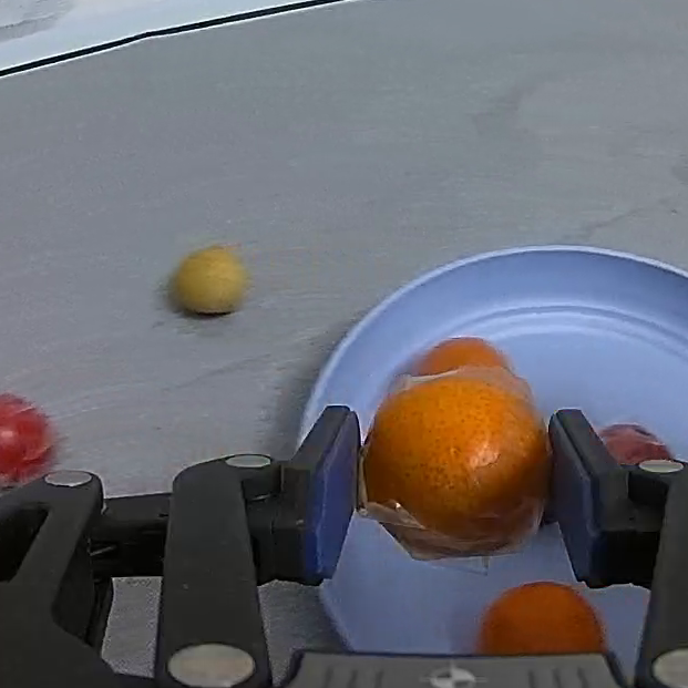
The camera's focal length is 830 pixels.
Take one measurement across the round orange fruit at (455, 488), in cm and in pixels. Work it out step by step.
Real size ≈ 3.4 cm
Edges: (455, 370), (455, 553)
Apparent size = 553 - 370 = 183 px
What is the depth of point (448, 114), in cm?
40.6
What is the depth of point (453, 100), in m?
0.41
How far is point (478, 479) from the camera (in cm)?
13.6
